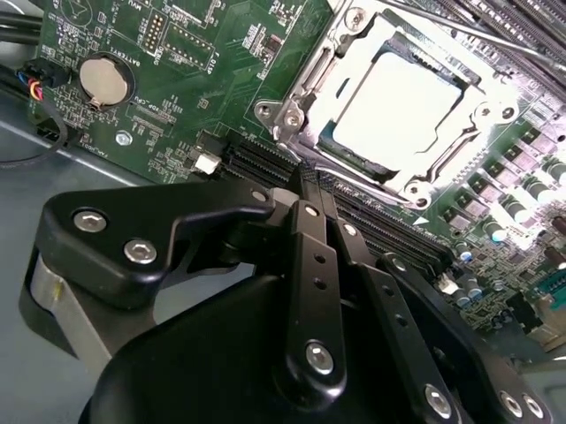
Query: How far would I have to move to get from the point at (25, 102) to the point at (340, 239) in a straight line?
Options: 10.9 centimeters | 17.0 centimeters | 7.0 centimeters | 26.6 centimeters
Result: 17.0 centimeters
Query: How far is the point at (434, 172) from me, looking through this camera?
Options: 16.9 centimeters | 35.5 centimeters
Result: 16.9 centimeters
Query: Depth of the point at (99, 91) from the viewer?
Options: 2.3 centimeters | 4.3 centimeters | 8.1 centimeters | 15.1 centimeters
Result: 15.1 centimeters
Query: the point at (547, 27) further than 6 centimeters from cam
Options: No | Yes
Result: Yes
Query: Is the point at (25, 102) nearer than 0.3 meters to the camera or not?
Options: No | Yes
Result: Yes
